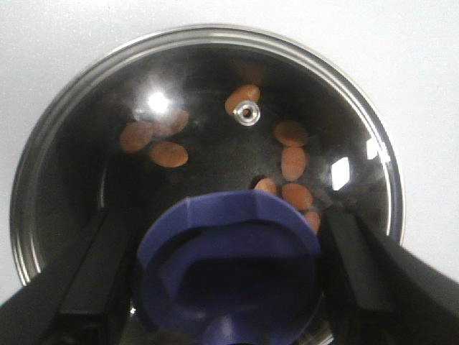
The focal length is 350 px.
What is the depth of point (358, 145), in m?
0.170
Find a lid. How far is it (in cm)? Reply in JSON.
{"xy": [191, 111], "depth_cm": 22.1}
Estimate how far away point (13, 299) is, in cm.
7.3
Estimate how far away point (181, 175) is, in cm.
22.8
